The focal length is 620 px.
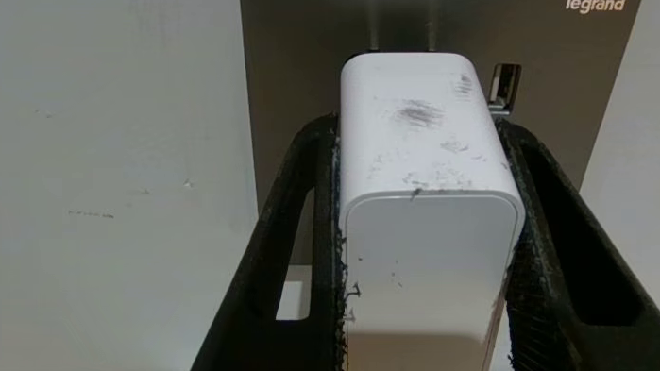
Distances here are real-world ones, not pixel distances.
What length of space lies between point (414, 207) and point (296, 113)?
0.057 metres

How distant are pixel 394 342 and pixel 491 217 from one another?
0.108 feet

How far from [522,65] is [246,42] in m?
0.061

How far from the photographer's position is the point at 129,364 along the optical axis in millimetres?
214

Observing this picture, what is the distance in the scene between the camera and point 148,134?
15.7 centimetres

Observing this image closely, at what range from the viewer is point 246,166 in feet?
0.531

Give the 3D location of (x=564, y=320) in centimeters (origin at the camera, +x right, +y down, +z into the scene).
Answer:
(3.1, 1.8, 8.0)

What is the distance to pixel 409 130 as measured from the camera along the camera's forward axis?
10.4cm

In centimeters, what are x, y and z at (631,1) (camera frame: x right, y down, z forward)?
(6.3, -3.9, 12.3)

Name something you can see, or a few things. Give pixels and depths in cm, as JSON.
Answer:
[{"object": "wall socket", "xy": [288, 33], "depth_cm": 13.2}, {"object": "adapter", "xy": [426, 221], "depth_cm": 9.7}]

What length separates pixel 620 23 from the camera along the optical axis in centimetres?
12.6

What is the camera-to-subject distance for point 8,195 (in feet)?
0.564

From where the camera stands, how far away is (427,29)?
0.425ft

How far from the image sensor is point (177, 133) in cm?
15.7

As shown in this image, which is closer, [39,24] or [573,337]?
[573,337]

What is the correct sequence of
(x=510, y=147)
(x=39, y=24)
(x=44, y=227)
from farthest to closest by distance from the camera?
(x=44, y=227)
(x=39, y=24)
(x=510, y=147)

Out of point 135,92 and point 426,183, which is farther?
point 135,92
